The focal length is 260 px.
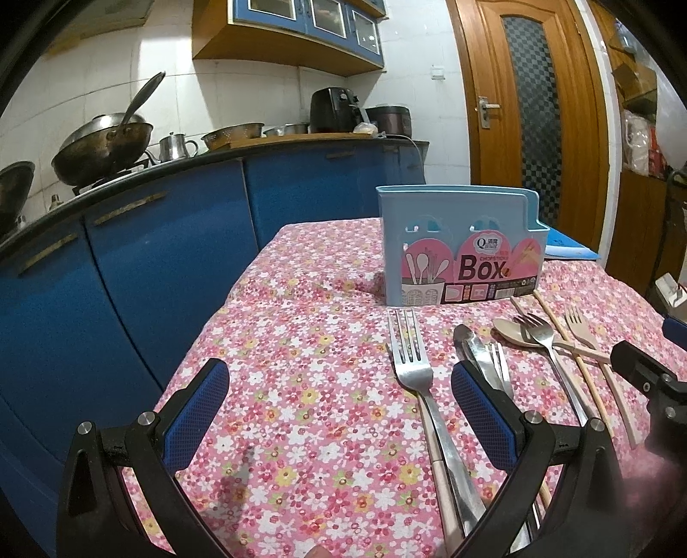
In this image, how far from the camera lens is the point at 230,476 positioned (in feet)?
0.377

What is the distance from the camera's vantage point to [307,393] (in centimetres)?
17.2

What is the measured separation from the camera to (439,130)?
4.225ft

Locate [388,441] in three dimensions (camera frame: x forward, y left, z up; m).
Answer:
(0.133, -0.026, -0.090)

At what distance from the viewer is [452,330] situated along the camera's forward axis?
212mm

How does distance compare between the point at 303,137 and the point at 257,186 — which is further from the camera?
the point at 303,137

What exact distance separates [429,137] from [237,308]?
5.037ft

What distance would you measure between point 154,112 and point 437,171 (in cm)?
150.6

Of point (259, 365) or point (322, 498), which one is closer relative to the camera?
point (322, 498)

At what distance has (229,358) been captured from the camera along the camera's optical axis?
209 mm

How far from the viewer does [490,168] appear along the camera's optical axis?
1139 mm

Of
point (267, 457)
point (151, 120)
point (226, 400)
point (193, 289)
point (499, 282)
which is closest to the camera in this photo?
point (267, 457)

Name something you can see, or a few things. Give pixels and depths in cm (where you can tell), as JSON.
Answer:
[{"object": "steel fork", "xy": [414, 365], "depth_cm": 17.9}, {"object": "light blue utensil box", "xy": [462, 247], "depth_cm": 22.4}, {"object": "wok", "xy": [103, 146]}]

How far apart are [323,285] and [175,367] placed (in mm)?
442

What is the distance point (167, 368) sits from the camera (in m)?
0.479

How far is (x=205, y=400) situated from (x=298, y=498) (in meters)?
0.077

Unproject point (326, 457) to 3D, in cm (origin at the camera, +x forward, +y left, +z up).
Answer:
(12.7, 0.9, -9.7)

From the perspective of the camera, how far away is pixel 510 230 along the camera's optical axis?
0.213m
